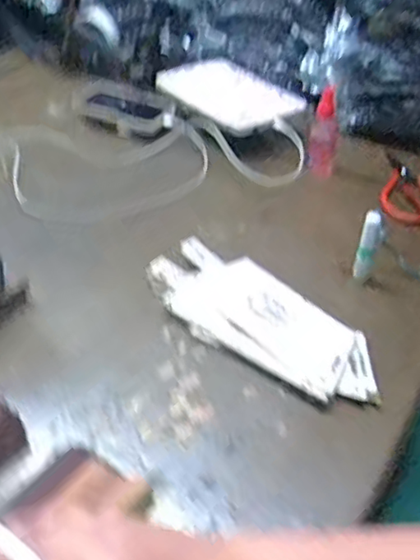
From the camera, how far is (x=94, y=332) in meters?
0.63

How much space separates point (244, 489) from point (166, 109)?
634mm

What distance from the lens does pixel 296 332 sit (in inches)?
24.08

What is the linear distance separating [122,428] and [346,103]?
2.076 feet

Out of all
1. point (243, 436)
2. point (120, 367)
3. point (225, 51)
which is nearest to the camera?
point (243, 436)

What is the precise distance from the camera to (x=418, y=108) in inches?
34.18

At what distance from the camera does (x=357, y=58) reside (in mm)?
880

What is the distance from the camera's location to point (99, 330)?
0.64 metres

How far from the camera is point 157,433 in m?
0.54

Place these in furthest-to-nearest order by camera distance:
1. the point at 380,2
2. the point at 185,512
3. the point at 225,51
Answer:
the point at 225,51 → the point at 380,2 → the point at 185,512

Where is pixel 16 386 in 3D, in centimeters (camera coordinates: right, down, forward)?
(-18.0, 9.8, 58.0)

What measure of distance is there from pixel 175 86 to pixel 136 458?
0.77m

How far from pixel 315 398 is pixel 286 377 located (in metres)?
0.03

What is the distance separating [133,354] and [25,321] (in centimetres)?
11.8

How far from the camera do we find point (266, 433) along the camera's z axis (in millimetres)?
536

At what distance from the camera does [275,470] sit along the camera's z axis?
1.674 feet

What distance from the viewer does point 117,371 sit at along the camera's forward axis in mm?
595

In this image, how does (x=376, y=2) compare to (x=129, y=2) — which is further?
(x=129, y=2)

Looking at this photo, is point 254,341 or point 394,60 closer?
point 254,341

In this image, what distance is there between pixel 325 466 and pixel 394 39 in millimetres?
589

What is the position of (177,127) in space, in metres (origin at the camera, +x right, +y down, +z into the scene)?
(-0.051, -0.236, 0.949)

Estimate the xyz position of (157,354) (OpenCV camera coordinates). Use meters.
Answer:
(-0.051, 0.072, 0.609)

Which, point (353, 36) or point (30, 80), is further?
point (30, 80)
